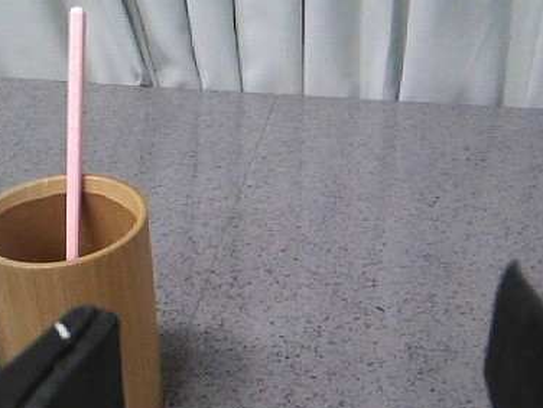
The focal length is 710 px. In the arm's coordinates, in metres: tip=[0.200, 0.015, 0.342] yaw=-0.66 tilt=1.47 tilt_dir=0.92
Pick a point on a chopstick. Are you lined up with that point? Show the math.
Chopstick: pixel (75, 129)
Where the gripper would land if lowered straight down: below the picture
Error right in the picture ≈ -0.115 m
Error up in the picture ≈ 0.243 m
Picture right, in the arm's axes = (cos(yaw), sin(yaw)) = (cos(-0.66), sin(-0.66)) = (0.790, -0.613)
Picture up, in the arm's axes = (-sin(yaw), cos(yaw)) = (0.613, 0.790)
Move = error right × picture right + error up × picture up = -0.115 × (0.790, -0.613) + 0.243 × (0.613, 0.790) = (0.058, 0.262) m
New position = tip + move = (0.200, 0.015) + (0.058, 0.262) = (0.258, 0.277) m
Length of the move = √(0.058² + 0.262²) = 0.268 m
Lined up (within 0.02 m)? 0.268 ≥ 0.02, so no
